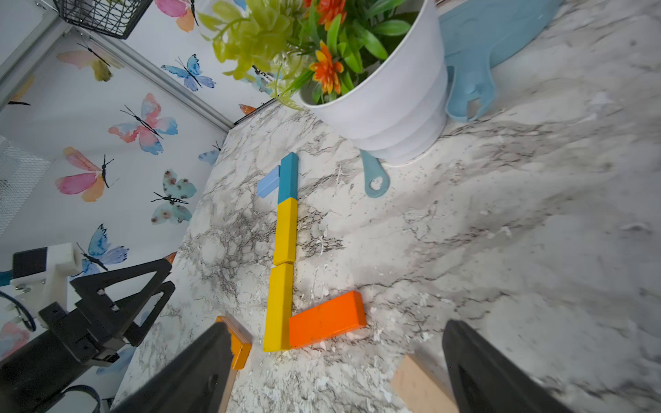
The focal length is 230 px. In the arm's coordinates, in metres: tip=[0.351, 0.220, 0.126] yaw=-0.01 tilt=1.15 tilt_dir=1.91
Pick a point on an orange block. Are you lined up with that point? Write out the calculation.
Orange block: pixel (336, 317)
Spot straight below the gripper: (430, 350)
Error right in the picture ≈ -0.078 m
Error up in the picture ≈ 0.026 m
Picture right, in the arm's axes = (cos(yaw), sin(yaw)) = (cos(-0.01), sin(-0.01)) = (1.000, -0.010)
Picture up, in the arm's axes = (-sin(yaw), cos(yaw)) = (0.010, 1.000)
Move = error right * picture right + error up * picture up = -0.078 * (1.000, -0.010) + 0.026 * (0.010, 1.000) = (-0.078, 0.027) m
New position = tip + move = (0.351, 0.220) + (-0.078, 0.027) = (0.273, 0.247) m
Length of the move = sqrt((-0.078)^2 + 0.027^2) = 0.083 m
Lined up (within 0.02 m)? 0.083 >= 0.02, so no
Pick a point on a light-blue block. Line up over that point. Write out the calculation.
Light-blue block: pixel (269, 182)
Spot straight below the gripper: (430, 350)
Error right in the picture ≈ -0.217 m
Error up in the picture ≈ 0.236 m
Picture right, in the arm's axes = (cos(yaw), sin(yaw)) = (cos(-0.01), sin(-0.01)) = (1.000, -0.010)
Picture up, in the arm's axes = (-sin(yaw), cos(yaw)) = (0.010, 1.000)
Move = error right * picture right + error up * picture up = -0.217 * (1.000, -0.010) + 0.236 * (0.010, 1.000) = (-0.215, 0.238) m
New position = tip + move = (0.351, 0.220) + (-0.215, 0.238) = (0.136, 0.458) m
Length of the move = sqrt((-0.215)^2 + 0.238^2) = 0.321 m
Lined up before moving (within 0.02 m)? 0.321 >= 0.02, so no
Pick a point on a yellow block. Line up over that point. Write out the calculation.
Yellow block: pixel (281, 283)
Spot straight below the gripper: (430, 350)
Error right in the picture ≈ -0.163 m
Error up in the picture ≈ 0.069 m
Picture right, in the arm's axes = (cos(yaw), sin(yaw)) = (cos(-0.01), sin(-0.01)) = (1.000, -0.010)
Picture up, in the arm's axes = (-sin(yaw), cos(yaw)) = (0.010, 1.000)
Move = error right * picture right + error up * picture up = -0.163 * (1.000, -0.010) + 0.069 * (0.010, 1.000) = (-0.162, 0.071) m
New position = tip + move = (0.351, 0.220) + (-0.162, 0.071) = (0.189, 0.291) m
Length of the move = sqrt((-0.162)^2 + 0.071^2) = 0.177 m
Lined up before moving (within 0.02 m)? 0.177 >= 0.02, so no
